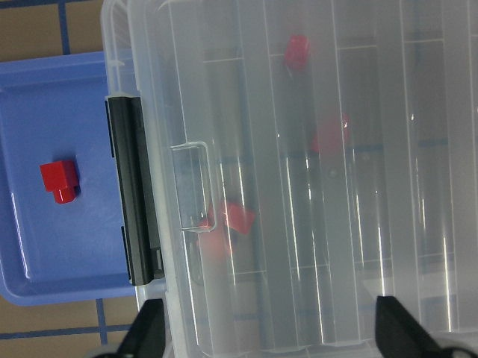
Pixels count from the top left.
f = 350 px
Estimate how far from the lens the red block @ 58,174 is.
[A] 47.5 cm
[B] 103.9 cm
A
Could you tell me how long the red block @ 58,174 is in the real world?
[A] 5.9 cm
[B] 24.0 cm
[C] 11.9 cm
A
